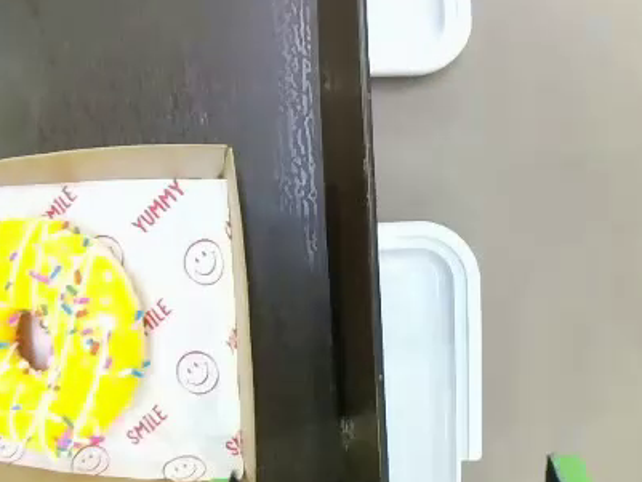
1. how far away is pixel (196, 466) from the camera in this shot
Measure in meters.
Pixel (196, 466) sits 0.240 meters from the camera.
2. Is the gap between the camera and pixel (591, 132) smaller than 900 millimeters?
Yes
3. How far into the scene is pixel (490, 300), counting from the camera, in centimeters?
The range from the camera to pixel (490, 300) is 42.4 centimeters.
